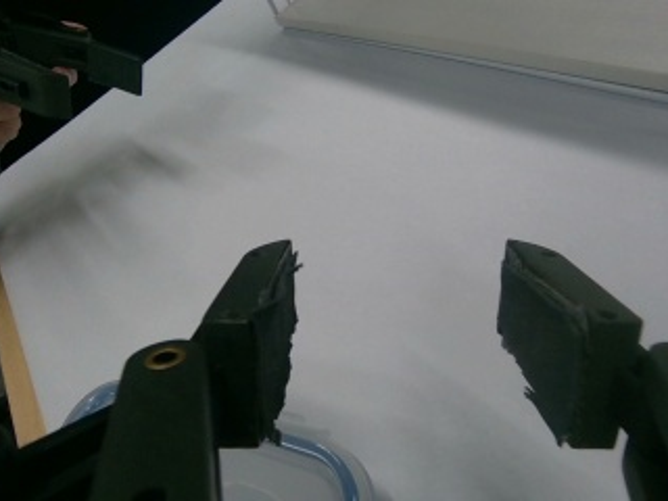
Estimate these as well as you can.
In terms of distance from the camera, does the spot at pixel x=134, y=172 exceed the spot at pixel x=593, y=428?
Yep.
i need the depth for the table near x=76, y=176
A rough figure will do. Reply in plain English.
The table near x=76, y=176 sits about 419 mm away.
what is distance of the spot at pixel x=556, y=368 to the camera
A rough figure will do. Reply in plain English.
That's 76 mm.
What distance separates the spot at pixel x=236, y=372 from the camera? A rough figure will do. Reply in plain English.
74 mm.
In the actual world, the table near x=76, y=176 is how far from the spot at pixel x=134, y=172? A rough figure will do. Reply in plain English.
It comes to 80 mm.
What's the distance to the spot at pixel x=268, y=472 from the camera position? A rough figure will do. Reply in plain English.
The depth is 181 mm.
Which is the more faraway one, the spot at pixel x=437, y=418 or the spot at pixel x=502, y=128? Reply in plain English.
That would be the spot at pixel x=502, y=128.
